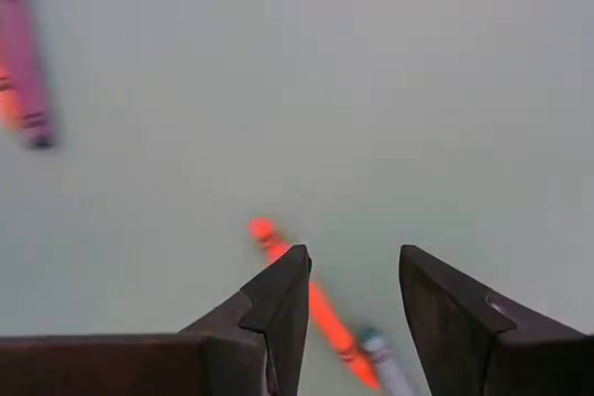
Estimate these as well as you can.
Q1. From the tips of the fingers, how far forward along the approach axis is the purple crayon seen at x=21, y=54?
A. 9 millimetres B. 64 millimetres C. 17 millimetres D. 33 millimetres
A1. B. 64 millimetres

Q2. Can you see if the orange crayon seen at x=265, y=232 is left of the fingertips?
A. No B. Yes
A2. B. Yes

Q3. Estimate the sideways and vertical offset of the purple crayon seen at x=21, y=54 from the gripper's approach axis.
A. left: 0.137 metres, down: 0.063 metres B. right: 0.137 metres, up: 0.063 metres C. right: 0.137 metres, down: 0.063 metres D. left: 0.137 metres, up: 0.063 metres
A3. D. left: 0.137 metres, up: 0.063 metres

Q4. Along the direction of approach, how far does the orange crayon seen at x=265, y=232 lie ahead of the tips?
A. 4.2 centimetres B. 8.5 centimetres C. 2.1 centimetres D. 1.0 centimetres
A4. A. 4.2 centimetres

